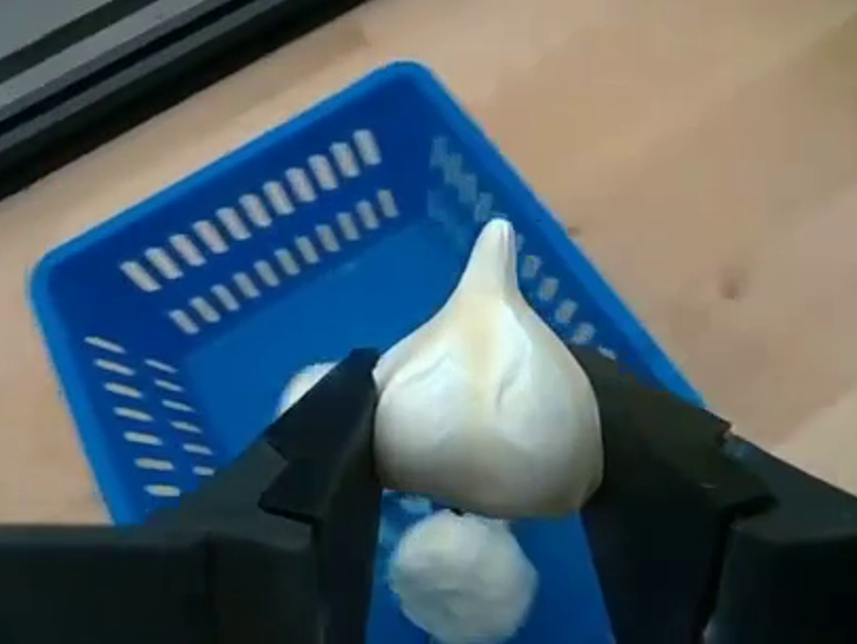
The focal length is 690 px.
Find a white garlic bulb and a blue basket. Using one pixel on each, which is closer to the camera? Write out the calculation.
White garlic bulb: at (486, 412), depth ≈ 8.2 cm
Blue basket: at (283, 262), depth ≈ 20.7 cm
Depths: 8.2 < 20.7
Answer: white garlic bulb
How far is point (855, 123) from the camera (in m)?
0.22
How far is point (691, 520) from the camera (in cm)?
6.3
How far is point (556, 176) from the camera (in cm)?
22.5
